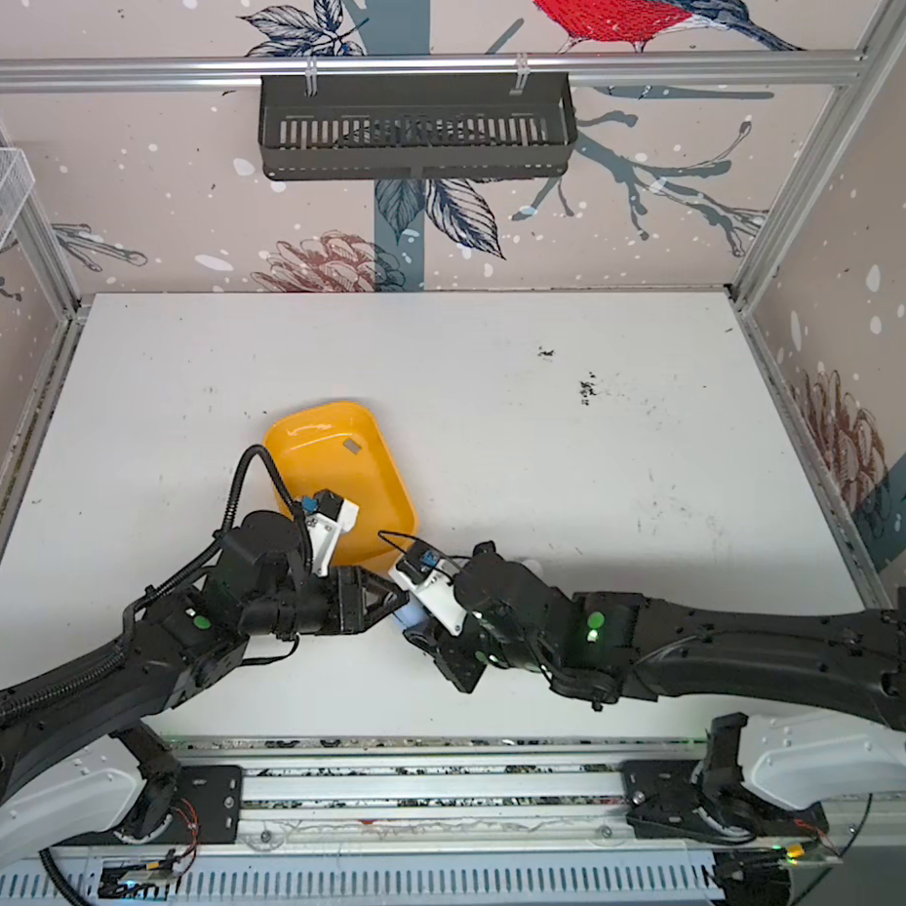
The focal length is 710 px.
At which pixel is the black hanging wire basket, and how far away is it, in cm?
(413, 127), 105.8 cm
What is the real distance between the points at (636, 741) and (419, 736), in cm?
24.7
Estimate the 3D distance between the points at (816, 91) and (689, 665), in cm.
84.4
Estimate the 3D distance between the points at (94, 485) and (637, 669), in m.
0.76
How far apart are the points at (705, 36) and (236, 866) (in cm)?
112.5
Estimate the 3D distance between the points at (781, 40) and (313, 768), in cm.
107.2
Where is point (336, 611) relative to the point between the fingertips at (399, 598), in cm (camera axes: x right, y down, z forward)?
-6.5, -1.5, -8.4
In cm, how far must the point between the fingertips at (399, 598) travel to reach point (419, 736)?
17.1
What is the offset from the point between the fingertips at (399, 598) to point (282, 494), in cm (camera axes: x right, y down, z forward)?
-12.8, -11.8, -1.8
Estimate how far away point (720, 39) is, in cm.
93.8
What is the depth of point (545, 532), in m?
0.95
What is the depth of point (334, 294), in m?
1.26
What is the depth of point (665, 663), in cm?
54.5
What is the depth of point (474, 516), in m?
0.97
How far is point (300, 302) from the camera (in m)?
1.26
